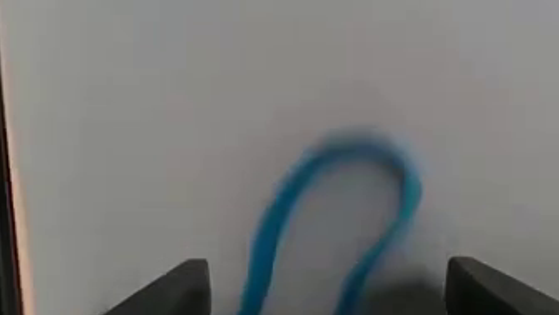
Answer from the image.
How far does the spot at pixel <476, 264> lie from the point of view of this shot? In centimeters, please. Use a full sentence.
In camera coordinates, the spot at pixel <476, 264> has a depth of 10.1 cm.
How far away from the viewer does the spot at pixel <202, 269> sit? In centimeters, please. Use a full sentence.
The distance from the camera to the spot at pixel <202, 269> is 9.9 cm.
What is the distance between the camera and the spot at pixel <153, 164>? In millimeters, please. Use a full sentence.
From the viewpoint of this photo, the spot at pixel <153, 164> is 200 mm away.
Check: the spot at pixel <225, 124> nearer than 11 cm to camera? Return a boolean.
False
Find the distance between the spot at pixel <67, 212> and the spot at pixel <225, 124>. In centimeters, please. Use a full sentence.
A string stretched from the spot at pixel <67, 212> to the spot at pixel <225, 124> would measure 7.8 cm.
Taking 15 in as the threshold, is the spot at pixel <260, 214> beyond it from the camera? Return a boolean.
False
